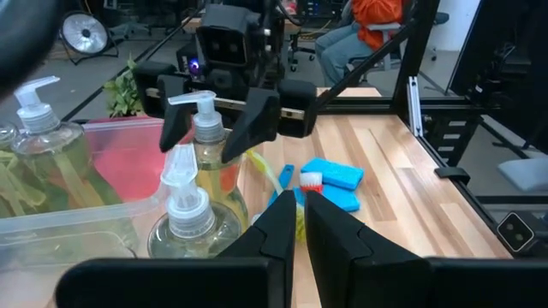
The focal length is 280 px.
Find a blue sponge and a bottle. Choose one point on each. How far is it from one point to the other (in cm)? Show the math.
Blue sponge: at (341, 175), depth ~ 46.9 cm
Bottle: at (199, 228), depth ~ 16.5 cm
Offset in the image plane ~ 15.6 cm
Depth offset = 46.9 - 16.5 = 30.4 cm
Distance = sqrt(offset in the image plane**2 + depth offset**2) = sqrt(15.6**2 + 30.4**2) = 34.2 cm
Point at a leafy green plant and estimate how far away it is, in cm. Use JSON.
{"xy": [124, 105], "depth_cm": 54.3}
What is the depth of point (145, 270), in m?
0.035
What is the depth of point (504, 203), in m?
1.517
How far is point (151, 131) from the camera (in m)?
0.399
